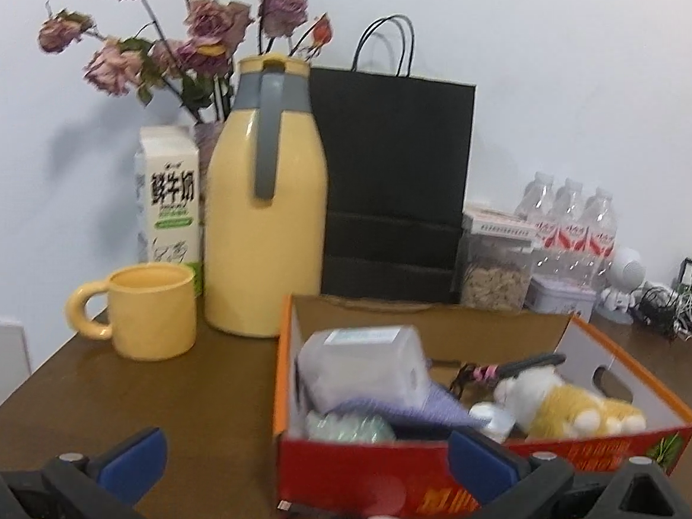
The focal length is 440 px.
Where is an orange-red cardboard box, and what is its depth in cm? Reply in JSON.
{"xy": [398, 477], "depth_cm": 23.5}
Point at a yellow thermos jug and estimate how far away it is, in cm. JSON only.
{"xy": [266, 201], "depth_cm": 43.7}
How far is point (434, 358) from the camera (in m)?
0.46
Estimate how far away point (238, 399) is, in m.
0.38
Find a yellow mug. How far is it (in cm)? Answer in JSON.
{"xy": [150, 301], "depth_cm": 40.7}
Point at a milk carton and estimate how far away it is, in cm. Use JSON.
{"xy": [167, 158], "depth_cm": 51.2}
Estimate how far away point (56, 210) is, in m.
0.72
